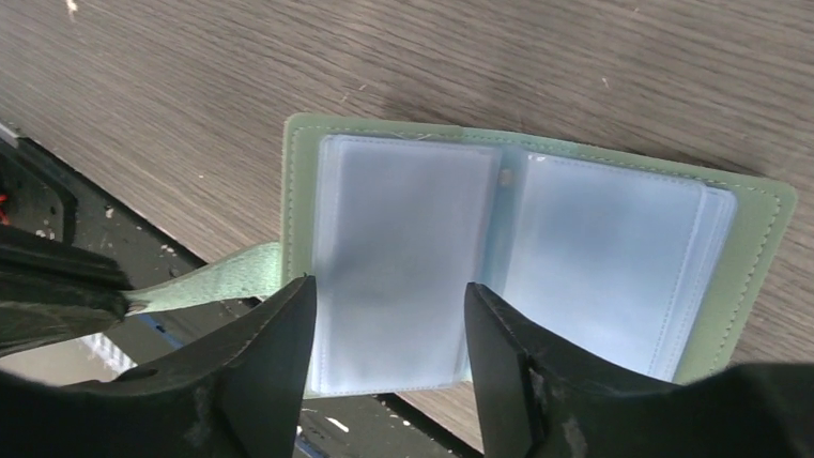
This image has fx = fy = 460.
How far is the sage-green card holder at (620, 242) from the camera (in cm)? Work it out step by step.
Actual size: about 15.8 cm
Opposite edges: (254, 250), (757, 292)
Size in the image = sqrt((757 - 254)^2 + (292 - 250)^2) = 505 px
Depth = focal length * actual size / size in the image = 460 * 15.8 / 505 = 14.4 cm
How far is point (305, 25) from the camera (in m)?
0.19
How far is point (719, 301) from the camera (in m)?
0.15
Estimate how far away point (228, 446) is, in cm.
7.6
